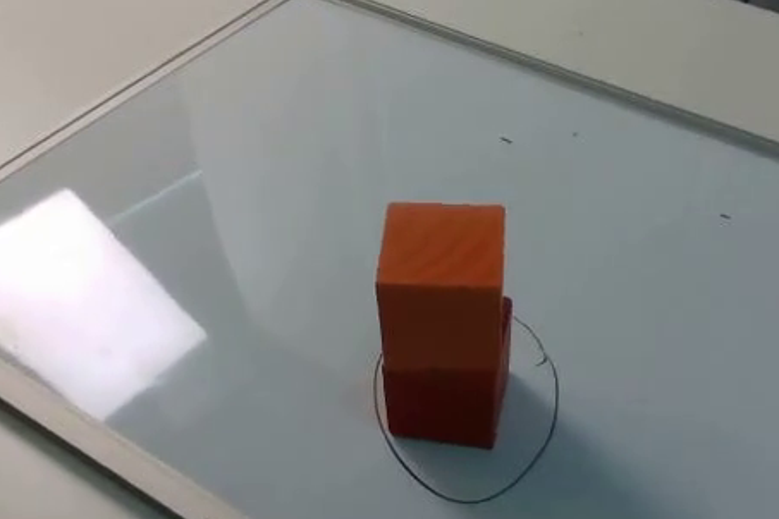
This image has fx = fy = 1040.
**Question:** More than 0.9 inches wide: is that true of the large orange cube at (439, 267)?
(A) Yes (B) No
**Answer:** (A)

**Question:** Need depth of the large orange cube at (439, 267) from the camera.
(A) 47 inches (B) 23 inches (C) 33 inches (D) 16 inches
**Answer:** (D)

